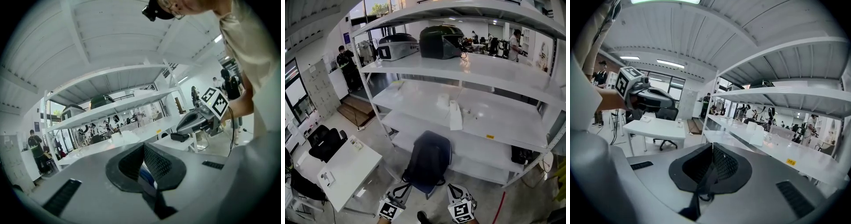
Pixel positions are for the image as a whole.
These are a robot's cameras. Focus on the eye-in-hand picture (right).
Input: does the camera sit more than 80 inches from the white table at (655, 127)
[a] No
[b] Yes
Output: a
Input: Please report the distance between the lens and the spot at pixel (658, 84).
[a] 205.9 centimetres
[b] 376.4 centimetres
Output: b
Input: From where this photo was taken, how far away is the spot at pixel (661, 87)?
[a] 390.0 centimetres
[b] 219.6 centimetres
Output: a
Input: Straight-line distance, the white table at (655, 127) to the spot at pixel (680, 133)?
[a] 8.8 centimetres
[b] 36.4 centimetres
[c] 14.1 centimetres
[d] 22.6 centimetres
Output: b
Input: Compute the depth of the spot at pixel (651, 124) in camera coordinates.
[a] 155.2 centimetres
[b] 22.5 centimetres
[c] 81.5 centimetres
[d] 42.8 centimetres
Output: c
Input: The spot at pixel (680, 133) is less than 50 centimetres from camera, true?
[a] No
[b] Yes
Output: a
